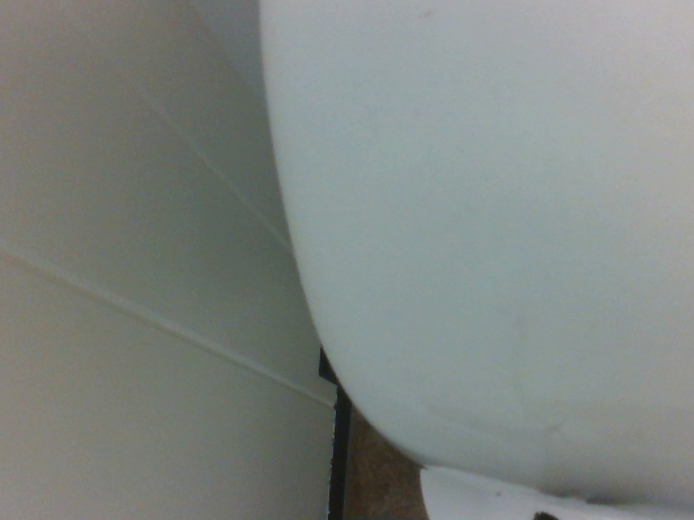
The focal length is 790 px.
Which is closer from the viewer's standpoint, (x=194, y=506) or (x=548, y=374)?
(x=548, y=374)

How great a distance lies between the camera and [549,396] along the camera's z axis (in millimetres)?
126

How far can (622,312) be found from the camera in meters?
0.119

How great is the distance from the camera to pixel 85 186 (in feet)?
1.108

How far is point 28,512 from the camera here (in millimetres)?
302

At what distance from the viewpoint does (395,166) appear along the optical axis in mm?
137

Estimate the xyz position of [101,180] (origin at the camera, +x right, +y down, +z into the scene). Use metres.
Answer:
(-0.107, -0.034, 0.349)

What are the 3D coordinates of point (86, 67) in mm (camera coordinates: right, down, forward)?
(-109, -81, 338)

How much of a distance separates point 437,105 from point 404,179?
0.014 m

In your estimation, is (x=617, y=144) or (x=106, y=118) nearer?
(x=617, y=144)

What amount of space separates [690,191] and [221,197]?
0.382 meters

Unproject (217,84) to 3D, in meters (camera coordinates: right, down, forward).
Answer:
(-0.076, -0.104, 0.468)

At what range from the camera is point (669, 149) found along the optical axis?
118mm

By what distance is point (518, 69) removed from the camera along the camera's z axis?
12.9cm

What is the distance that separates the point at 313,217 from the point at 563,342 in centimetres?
5.0

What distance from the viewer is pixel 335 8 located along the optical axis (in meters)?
0.146

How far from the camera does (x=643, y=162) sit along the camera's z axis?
11.9 cm

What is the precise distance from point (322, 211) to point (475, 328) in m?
0.036

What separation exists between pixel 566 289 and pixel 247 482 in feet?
1.421

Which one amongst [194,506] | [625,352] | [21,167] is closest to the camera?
[625,352]

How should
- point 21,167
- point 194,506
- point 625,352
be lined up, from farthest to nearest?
point 194,506
point 21,167
point 625,352

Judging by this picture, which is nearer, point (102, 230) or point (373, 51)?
point (373, 51)
